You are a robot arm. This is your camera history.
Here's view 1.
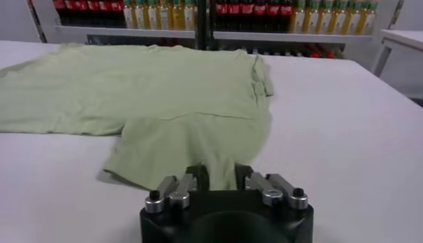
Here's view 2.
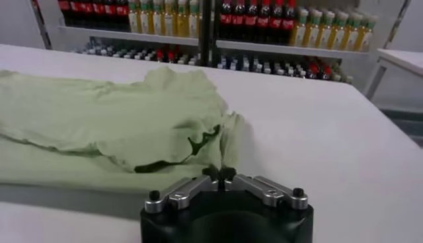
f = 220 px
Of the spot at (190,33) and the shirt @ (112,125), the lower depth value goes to the shirt @ (112,125).
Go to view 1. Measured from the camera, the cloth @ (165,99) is thirty-nine centimetres away.
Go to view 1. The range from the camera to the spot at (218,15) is one hundred twenty-three centimetres.
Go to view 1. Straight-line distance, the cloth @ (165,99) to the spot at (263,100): seventeen centimetres.
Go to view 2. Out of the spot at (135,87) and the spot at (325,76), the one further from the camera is the spot at (325,76).
